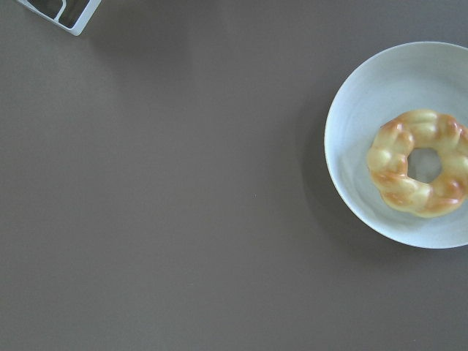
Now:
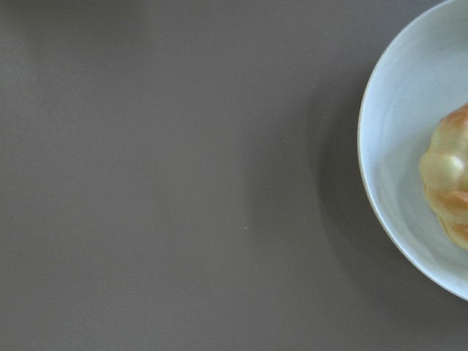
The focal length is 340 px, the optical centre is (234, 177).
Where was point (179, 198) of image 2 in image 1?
[212, 176]
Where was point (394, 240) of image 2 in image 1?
[346, 202]
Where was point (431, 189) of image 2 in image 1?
[371, 171]
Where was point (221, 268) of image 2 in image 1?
[239, 221]
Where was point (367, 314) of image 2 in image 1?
[332, 251]
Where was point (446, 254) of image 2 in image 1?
[383, 213]
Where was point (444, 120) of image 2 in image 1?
[382, 127]
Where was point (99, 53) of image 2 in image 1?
[161, 82]
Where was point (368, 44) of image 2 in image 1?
[337, 75]
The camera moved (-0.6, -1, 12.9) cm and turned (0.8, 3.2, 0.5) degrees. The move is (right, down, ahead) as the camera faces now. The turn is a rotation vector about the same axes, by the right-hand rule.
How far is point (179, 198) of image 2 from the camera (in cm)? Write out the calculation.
Match in image 1: (212, 176)
Lens distortion: small
Corrected for the turn = (212, 176) rotated by (-0.8, -3.2, -0.5) degrees = (193, 181)
Shift in y = 181 - 198 = -17 px
Pixels from centre = 181 - 177 = 4 px
Depth = (focal length · move down - pixels from centre · move ahead) / shift = (340 · (-1) - 4 · 12.9) / (-17) = (-340 - 51.6) / (-17) = -391.6 / (-17) = 23.0 cm
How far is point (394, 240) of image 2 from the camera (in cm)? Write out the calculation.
Match in image 1: (346, 202)
Lens distortion: small
Corrected for the turn = (346, 202) rotated by (-0.8, -3.2, -0.5) degrees = (326, 205)
Shift in x = 326 - 394 = -68 px
Pixels from centre = 326 - 234 = 92 px
Depth = (focal length · move right - pixels from centre · move ahead) / shift = (340 · (-0.6) - 92 · 12.9) / (-68) = (-204 - 1186.8) / (-68) = -1390.8 / (-68) = 20.5 cm
